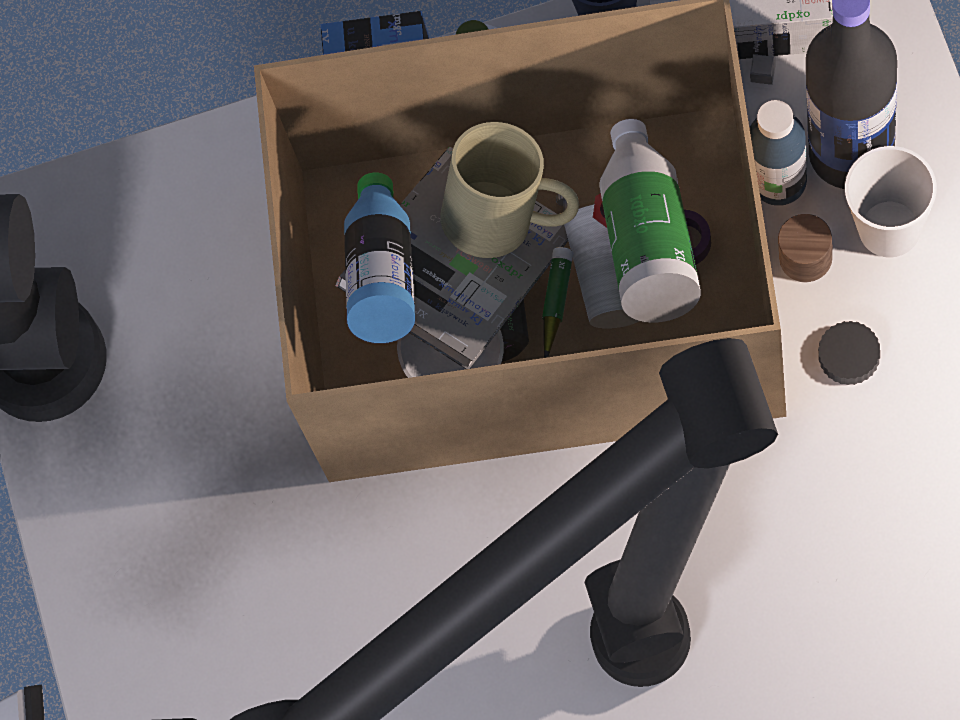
How far is the surface at [329, 400] from where the picture was taken in m?
Answer:
2.56
The bottle at pixel [647, 229] — depth in m?
Answer:
2.57
In this picture, how far from the camera is the cup at pixel [890, 198] in m?
Answer:
2.78
What is the depth value of the surface at [956, 623] in m?
Answer:
2.66
How far away does the surface at [336, 121] sit from the point where this was shot in m?
Answer:
2.77
Determine the distance from the surface at [956, 623] to the bottle at pixel [647, 229]. (Unit: m)
Answer:
0.43
